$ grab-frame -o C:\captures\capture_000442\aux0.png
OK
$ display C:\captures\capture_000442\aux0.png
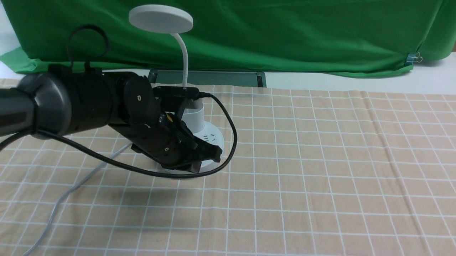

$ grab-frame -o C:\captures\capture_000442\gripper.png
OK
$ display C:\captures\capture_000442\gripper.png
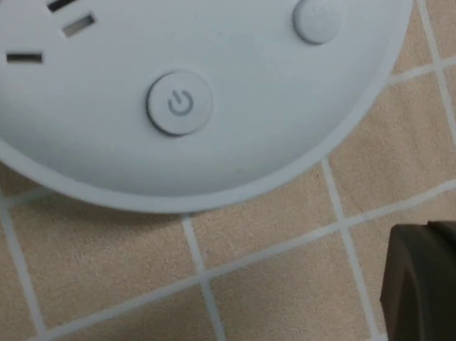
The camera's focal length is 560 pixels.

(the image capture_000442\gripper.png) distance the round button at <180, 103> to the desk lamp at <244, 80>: 0.017 metres.
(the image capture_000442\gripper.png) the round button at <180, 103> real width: 0.015 metres.
